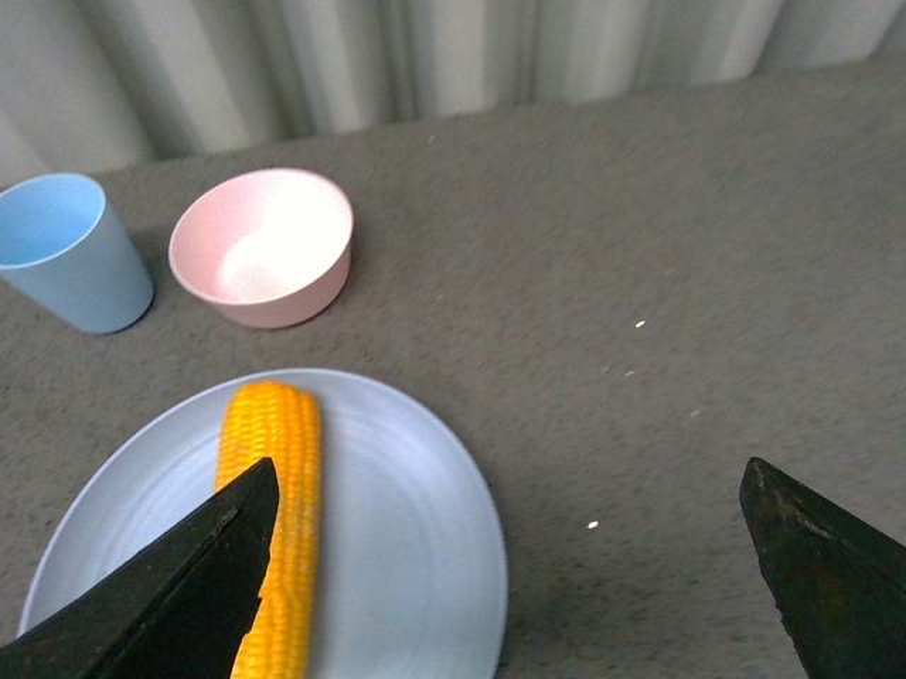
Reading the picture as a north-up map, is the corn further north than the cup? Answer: no
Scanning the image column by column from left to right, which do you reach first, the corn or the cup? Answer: the cup
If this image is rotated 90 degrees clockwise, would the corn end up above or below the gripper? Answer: above
